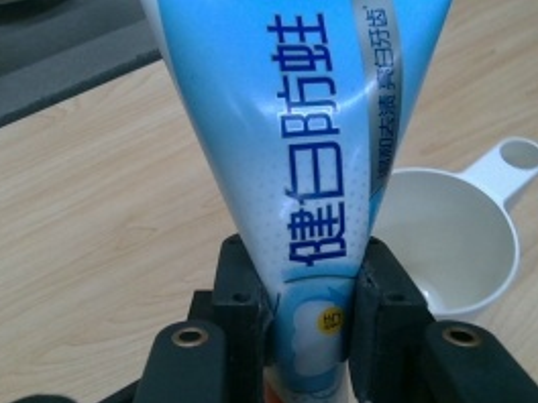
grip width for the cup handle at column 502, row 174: 2.3 cm.
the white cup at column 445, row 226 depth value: 22.8 cm.
